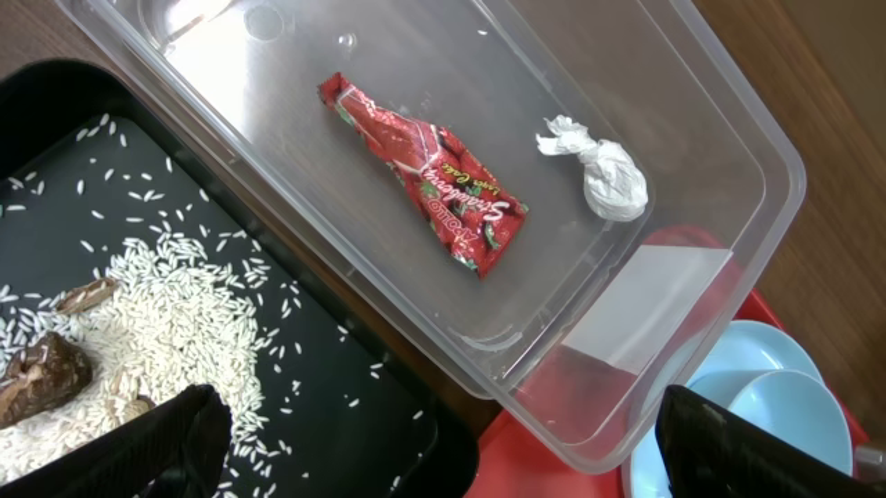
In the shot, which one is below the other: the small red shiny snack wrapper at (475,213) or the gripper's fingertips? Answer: the gripper's fingertips
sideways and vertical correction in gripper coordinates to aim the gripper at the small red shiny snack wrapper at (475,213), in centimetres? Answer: right by 1.9 cm, down by 2.3 cm
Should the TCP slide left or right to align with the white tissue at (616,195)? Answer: right
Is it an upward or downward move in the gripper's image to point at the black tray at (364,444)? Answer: down
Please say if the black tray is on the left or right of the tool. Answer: left
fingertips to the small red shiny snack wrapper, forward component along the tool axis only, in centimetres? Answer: 17.2 cm
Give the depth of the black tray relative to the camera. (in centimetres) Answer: 24.8 cm
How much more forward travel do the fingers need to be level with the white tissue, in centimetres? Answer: 18.5 cm
